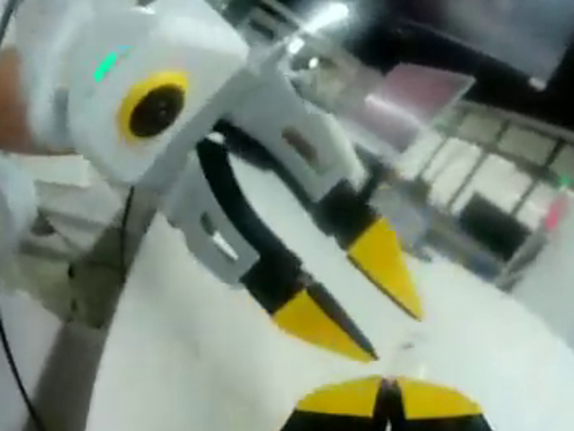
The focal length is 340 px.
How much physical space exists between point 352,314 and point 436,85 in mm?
613

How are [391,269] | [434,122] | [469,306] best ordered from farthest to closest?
[434,122], [469,306], [391,269]

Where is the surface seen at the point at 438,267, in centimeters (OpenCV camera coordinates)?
(32.7, 11.6, 69.8)

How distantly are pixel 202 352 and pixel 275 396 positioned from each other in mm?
45

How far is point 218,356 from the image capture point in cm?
17.5

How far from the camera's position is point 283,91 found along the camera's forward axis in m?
0.14

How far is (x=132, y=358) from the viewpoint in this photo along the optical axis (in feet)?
0.46

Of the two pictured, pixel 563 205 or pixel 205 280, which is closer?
pixel 205 280

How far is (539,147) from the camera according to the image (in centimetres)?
332.1

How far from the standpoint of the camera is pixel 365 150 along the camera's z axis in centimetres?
64.2

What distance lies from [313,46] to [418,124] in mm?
4530

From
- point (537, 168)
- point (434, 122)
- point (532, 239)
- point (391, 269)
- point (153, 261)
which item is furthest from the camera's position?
point (537, 168)

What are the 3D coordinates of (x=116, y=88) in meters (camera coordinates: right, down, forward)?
(-0.054, -0.037, 0.091)

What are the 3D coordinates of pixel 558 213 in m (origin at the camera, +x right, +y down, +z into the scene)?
(2.157, -0.020, 2.161)

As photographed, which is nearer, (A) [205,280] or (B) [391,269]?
(B) [391,269]

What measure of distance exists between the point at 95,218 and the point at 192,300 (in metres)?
0.54

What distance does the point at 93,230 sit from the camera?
24.29 inches

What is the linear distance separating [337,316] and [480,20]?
0.75 meters

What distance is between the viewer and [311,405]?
0.09 m

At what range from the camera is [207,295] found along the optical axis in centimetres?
21.8

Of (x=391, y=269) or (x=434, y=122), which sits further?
(x=434, y=122)

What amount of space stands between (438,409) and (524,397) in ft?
1.17

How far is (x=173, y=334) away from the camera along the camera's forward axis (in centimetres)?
17.1
